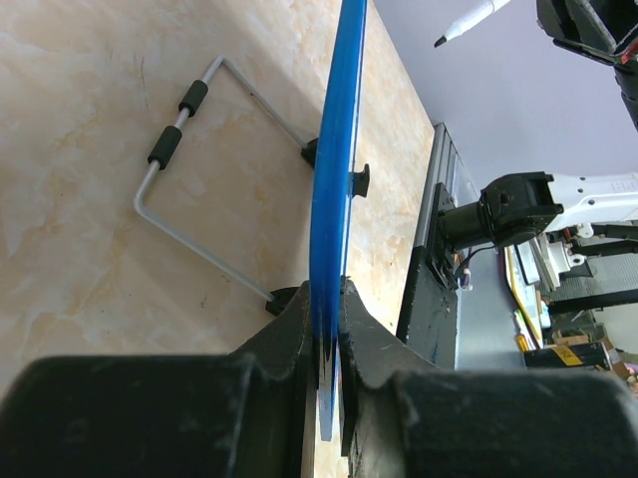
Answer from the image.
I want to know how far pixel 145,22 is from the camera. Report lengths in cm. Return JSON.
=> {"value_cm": 23.4}
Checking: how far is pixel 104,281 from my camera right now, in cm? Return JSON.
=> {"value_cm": 17.6}
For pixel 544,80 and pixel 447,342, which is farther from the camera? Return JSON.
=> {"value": "pixel 544,80"}
